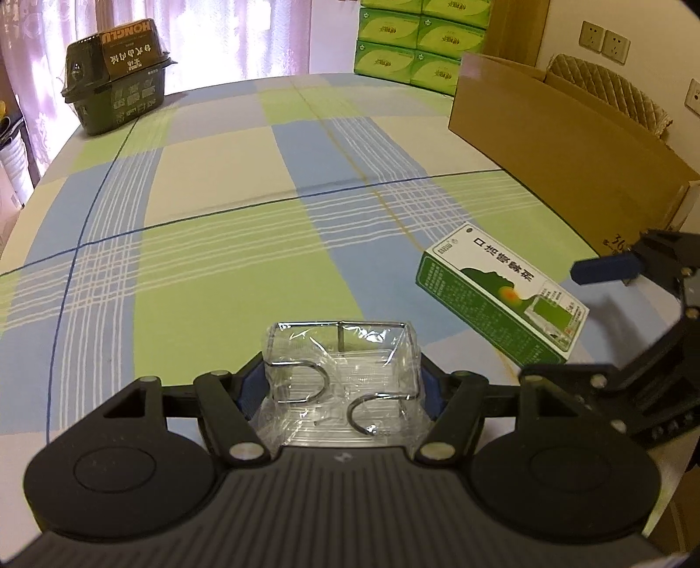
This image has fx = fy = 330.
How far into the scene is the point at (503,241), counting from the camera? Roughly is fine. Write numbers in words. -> twenty-seven centimetres
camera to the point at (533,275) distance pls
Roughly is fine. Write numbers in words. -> nineteen centimetres
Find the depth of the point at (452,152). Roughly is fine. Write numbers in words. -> thirty-eight centimetres
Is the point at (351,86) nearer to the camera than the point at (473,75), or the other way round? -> the point at (473,75)
